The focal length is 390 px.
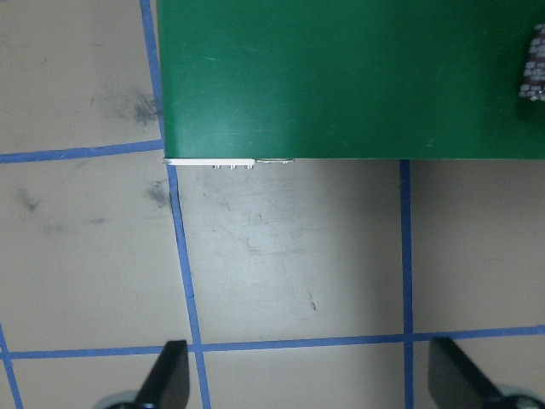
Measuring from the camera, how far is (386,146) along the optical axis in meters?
0.324

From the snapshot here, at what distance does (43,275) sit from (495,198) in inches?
19.77

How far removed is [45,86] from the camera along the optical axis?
0.405 meters

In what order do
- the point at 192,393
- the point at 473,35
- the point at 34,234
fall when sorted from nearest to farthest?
the point at 473,35
the point at 34,234
the point at 192,393

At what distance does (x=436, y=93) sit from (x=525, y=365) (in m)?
0.335

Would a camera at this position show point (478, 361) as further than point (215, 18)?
Yes

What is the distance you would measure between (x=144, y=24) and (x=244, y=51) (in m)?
0.136

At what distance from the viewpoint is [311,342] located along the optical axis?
0.450 m

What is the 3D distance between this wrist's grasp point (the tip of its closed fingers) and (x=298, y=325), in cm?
29.7

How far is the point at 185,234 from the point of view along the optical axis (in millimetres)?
432

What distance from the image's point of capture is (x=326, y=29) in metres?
0.311

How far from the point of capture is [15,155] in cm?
42.3

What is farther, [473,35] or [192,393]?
[192,393]

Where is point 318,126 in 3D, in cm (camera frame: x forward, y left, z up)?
(32.5, -3.5, 6.4)

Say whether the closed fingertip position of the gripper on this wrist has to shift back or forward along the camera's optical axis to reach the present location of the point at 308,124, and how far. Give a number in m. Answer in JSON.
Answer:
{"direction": "forward", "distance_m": 0.165}

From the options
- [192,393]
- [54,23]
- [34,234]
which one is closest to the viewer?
[54,23]

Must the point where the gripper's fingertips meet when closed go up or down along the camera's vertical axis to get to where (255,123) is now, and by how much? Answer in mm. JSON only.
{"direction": "up", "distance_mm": 126}

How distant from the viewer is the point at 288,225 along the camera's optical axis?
1.385 ft

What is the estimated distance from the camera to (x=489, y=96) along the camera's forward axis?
313 millimetres

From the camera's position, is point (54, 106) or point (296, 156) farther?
point (54, 106)

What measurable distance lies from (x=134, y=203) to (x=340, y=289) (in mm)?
243

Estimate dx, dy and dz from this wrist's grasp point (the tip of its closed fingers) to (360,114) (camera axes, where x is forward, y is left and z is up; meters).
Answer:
(0.160, -0.057, 0.131)

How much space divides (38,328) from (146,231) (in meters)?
0.187

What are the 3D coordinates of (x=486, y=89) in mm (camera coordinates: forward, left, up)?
(312, -167, 91)

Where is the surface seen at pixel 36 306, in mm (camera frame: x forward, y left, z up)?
(462, 282, -121)

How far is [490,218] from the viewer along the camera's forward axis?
408mm

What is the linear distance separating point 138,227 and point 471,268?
1.191 ft
